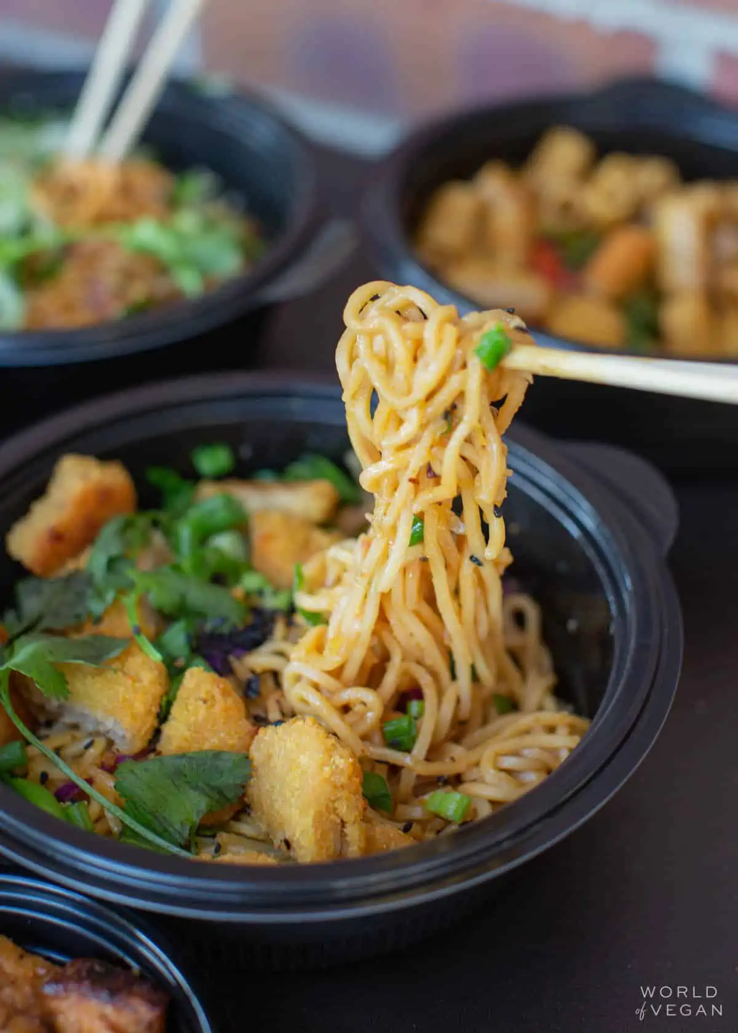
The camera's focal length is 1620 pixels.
Quick check: width of the cilantro leaf at (181, 789), in meters? Use a full sentence.
The estimated width of the cilantro leaf at (181, 789) is 0.022 m.
Am I right that the breaded chicken piece at (307, 791) is wider than 0.016 m? True or false?
True.
If I'm looking through this camera, how far away is the cilantro leaf at (181, 789), in meters? Use a full sentence.
The z-distance from the camera to the cilantro leaf at (181, 789) is 0.418 m.
